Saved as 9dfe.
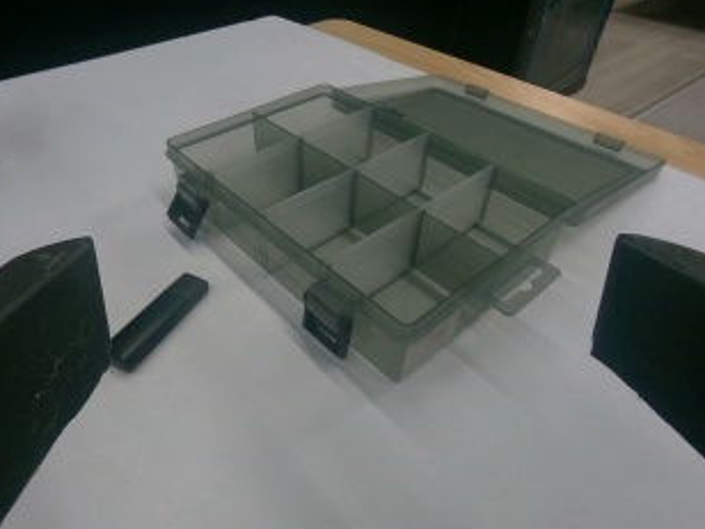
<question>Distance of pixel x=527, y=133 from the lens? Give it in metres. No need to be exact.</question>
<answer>0.38</answer>
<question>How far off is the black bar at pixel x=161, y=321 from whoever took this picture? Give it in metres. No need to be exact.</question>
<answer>0.23</answer>
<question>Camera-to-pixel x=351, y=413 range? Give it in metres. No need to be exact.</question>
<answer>0.21</answer>
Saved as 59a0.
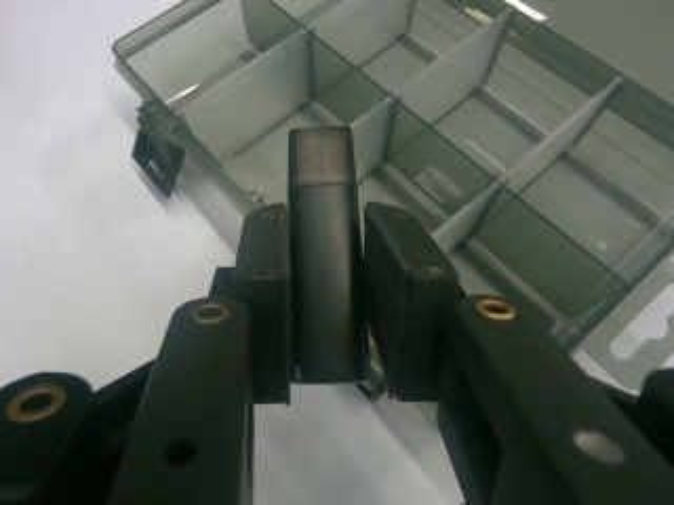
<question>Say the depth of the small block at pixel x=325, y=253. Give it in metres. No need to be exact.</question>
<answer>0.10</answer>
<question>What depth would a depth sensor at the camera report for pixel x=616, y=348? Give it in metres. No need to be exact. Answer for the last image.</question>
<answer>0.14</answer>
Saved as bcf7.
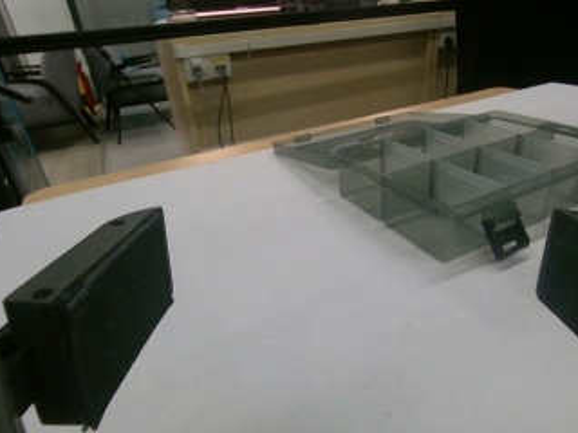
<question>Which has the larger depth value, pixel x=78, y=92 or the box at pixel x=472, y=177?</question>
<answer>pixel x=78, y=92</answer>
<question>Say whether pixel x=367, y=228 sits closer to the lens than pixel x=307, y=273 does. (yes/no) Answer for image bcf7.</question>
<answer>no</answer>
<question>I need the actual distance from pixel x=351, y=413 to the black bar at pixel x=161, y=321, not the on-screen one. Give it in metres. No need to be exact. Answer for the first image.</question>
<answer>0.10</answer>
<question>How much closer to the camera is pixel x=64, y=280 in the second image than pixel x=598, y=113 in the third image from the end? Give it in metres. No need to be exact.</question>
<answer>0.28</answer>
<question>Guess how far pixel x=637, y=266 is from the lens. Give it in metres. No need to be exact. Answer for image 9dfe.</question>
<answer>0.08</answer>
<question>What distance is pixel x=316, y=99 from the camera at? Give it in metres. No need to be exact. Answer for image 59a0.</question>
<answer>0.21</answer>
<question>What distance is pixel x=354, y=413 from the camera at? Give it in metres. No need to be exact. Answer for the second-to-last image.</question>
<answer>0.16</answer>
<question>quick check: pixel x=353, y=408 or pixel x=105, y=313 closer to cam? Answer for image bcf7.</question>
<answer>pixel x=105, y=313</answer>
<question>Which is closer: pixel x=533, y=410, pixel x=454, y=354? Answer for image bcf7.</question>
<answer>pixel x=533, y=410</answer>
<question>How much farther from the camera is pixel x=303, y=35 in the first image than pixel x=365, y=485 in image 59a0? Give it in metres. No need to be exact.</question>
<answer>0.40</answer>
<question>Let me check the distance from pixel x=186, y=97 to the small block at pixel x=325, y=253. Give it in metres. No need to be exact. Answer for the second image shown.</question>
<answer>0.16</answer>
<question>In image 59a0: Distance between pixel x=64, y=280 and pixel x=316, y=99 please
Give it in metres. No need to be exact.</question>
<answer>0.14</answer>
